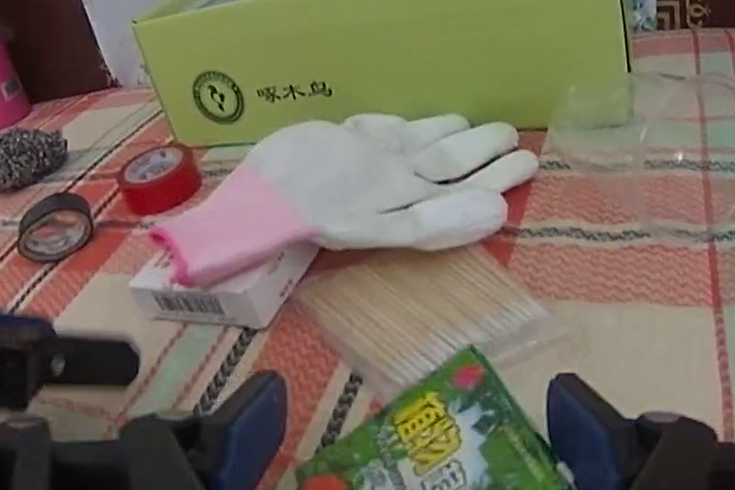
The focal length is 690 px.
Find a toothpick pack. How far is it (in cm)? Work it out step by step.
Location: (431, 313)
Edges: (321, 336), (512, 277)
Apparent size = √((512 − 321)² + (336 − 277)²) = 200 px
Actual size ≈ 7.2 cm
Distance = focal length × actual size / apparent size = 690 × 7.2 / 200 = 24.8 cm
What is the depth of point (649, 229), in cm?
26.4
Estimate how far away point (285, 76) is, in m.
0.366
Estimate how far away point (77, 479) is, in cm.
7.9
